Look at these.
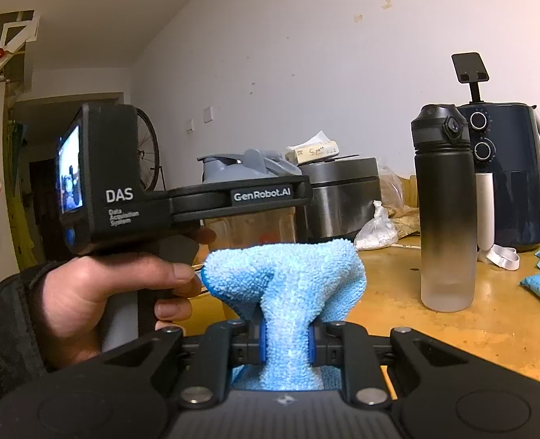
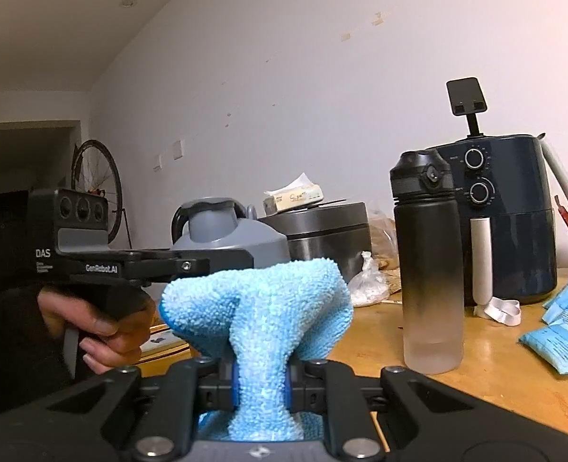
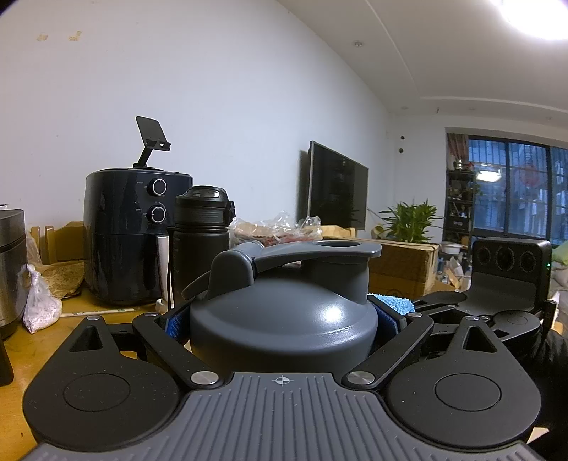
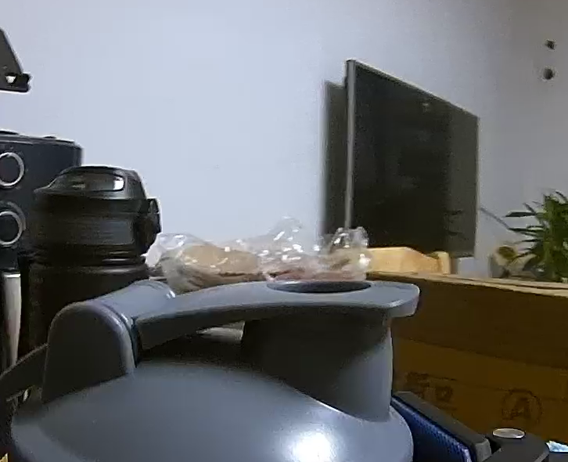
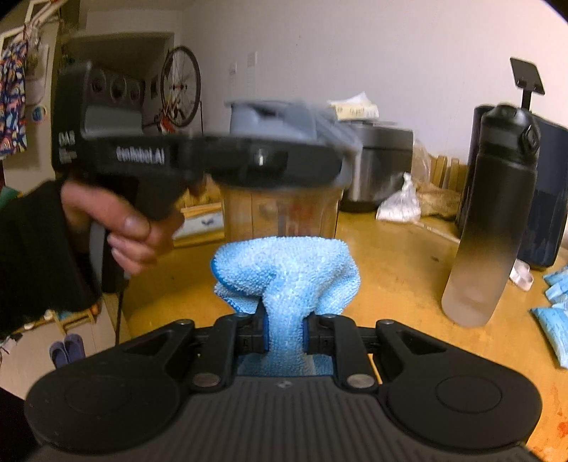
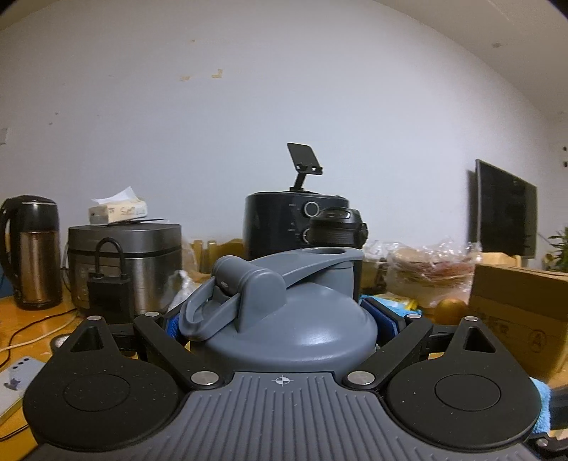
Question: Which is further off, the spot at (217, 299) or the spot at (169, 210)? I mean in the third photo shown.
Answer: The spot at (169, 210)

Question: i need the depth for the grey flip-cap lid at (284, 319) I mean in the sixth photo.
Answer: 0.090 m

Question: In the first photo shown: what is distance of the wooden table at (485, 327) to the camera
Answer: 0.241 m

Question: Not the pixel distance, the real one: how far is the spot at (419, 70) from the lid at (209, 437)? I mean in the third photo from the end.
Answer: 2.125 m

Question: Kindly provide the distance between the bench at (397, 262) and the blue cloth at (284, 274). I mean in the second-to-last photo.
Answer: 0.318 m

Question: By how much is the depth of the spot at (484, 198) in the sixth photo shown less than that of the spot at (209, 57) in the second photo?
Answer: 0.399 m

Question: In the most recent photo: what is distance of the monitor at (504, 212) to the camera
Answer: 1.191 m

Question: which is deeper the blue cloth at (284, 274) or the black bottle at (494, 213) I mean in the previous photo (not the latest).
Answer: The black bottle

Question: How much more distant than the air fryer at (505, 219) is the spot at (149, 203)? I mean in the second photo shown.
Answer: 1.521 m

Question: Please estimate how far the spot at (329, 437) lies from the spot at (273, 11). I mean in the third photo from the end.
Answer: 1.482 m

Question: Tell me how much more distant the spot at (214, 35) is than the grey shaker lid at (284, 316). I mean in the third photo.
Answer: 0.866 m

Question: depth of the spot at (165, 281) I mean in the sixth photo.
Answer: 0.525 m

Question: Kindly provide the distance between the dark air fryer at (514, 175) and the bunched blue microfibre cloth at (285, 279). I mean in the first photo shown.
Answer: 0.544 m

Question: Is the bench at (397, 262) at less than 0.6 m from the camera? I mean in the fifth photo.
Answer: Yes

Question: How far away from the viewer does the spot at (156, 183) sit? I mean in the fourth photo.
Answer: 1.199 m

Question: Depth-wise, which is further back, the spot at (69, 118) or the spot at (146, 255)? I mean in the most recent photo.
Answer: The spot at (69, 118)

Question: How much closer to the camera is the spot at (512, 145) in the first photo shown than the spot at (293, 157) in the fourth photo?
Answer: 1.135 m

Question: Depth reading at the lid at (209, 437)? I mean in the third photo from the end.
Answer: 0.090 m

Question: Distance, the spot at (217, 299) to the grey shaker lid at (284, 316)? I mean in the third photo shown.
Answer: 0.028 m

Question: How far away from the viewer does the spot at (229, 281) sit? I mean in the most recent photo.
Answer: 0.096 m

